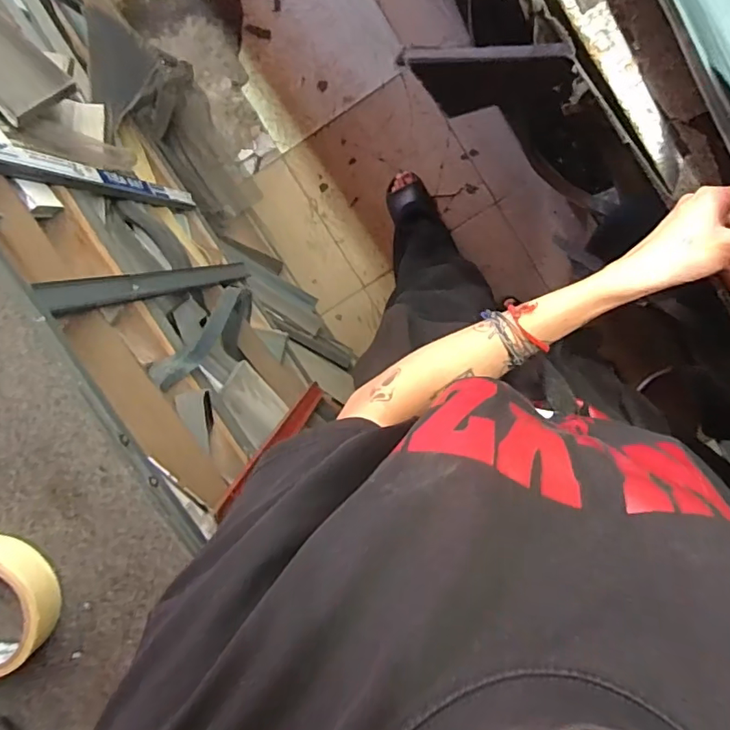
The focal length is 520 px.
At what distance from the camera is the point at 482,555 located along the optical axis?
0.746 ft

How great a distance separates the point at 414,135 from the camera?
4.076ft

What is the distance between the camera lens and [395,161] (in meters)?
1.257

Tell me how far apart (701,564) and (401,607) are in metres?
0.135

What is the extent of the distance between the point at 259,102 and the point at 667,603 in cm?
135.9

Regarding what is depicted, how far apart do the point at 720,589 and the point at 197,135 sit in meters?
1.230

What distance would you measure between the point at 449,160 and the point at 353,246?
0.320 meters

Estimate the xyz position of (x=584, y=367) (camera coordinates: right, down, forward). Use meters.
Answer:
(0.219, 0.000, 0.499)

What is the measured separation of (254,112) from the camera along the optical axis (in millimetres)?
1283

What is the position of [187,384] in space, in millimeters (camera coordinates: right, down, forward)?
(-199, 18, 622)

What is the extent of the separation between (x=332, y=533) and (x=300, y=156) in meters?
1.224

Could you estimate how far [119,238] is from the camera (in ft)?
2.339

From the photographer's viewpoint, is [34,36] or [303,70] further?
[303,70]

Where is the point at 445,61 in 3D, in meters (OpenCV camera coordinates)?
(0.127, -0.470, 0.754)

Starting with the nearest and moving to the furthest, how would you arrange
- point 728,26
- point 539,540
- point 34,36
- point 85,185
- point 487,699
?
point 487,699
point 539,540
point 728,26
point 85,185
point 34,36

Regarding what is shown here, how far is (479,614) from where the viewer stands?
211 millimetres

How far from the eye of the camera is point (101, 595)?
16.34 inches

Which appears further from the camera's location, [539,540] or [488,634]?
[539,540]

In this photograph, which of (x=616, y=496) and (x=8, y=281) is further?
(x=8, y=281)

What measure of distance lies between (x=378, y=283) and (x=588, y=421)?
1.013 metres

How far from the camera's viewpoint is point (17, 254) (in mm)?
508

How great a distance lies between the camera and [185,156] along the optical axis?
3.705ft

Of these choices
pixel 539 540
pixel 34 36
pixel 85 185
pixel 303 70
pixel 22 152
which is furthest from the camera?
pixel 303 70
